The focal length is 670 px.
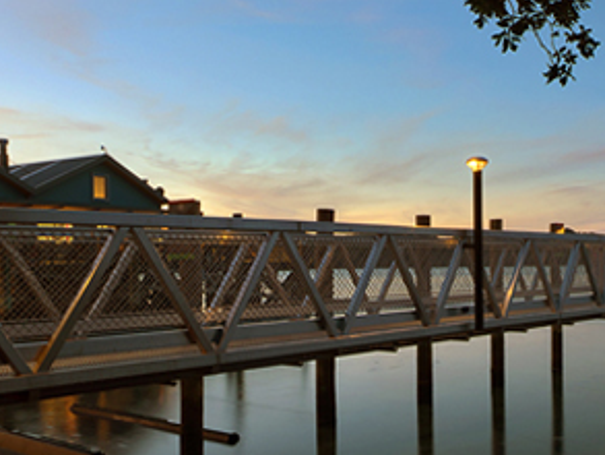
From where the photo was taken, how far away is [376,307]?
32.2 feet

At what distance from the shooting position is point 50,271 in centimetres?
637

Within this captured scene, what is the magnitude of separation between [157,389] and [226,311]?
15240 millimetres

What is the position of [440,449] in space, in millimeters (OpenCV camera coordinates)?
(3063, 4894, 14392)

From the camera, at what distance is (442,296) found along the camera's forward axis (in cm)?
937

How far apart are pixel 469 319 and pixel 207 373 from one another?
467cm

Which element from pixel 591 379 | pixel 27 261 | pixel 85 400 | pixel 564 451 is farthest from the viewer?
pixel 591 379

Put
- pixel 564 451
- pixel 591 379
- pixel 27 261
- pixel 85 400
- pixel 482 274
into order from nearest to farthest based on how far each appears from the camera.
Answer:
pixel 27 261
pixel 482 274
pixel 564 451
pixel 85 400
pixel 591 379

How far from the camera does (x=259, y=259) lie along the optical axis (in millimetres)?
6889

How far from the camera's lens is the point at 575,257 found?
1238 cm

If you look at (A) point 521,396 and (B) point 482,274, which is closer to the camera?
(B) point 482,274

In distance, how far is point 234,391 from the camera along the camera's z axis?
72.9 ft

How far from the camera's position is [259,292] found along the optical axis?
30.6ft

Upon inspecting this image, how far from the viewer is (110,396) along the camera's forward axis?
2077cm

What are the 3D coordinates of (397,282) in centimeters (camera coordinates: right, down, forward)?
(179, 103, 1239)

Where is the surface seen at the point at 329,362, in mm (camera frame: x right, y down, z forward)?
(672, 3217, 15790)

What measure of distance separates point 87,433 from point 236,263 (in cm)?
1104

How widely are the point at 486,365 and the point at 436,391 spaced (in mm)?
6474

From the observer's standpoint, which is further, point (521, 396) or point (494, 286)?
point (521, 396)

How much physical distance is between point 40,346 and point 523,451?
11.4 metres

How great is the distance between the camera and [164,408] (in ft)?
64.3

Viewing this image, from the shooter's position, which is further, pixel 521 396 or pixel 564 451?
pixel 521 396

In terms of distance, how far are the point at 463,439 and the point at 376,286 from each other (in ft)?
23.0
